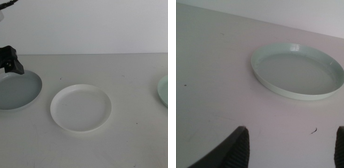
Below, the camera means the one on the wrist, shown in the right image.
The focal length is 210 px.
**Question:** Now determine: point <189, 156> or the mint green bowl at <297, 70>, which is farther from the camera?
**Answer:** mint green bowl at <297, 70>

**Question:** Give me the depth of point <208, 21>. In centimetres, please.
**Answer:** 56.8

**Question:** What's the distance to point <258, 27> from the camera position? In centimetres, please.
**Answer:** 58.6

